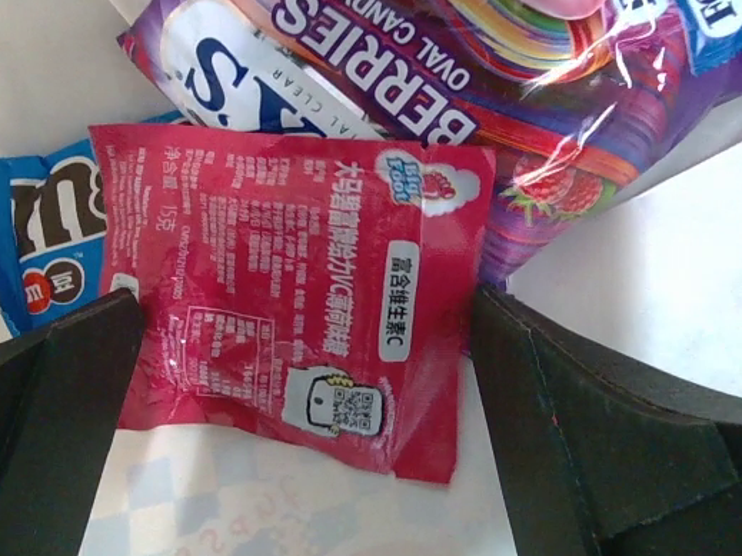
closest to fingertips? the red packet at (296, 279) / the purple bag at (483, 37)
The red packet.
